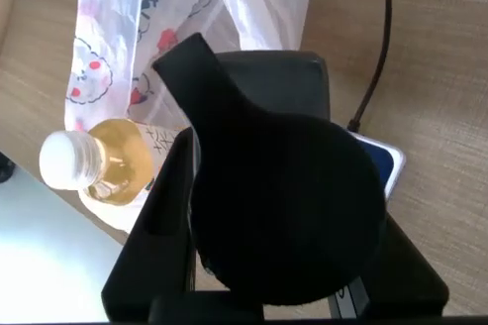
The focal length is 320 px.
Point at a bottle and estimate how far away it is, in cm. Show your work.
Position in the image: (104, 161)
Opposite edges: (95, 200), (114, 119)
Size in the image = √((114 - 95)² + (200 - 119)²) = 83 px
Physical size ≈ 6.3 cm
Distance = focal length × physical size / size in the image = 320 × 6.3 / 83 = 24.3 cm
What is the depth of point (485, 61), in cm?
24.9
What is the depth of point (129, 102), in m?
0.366
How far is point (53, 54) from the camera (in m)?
0.503
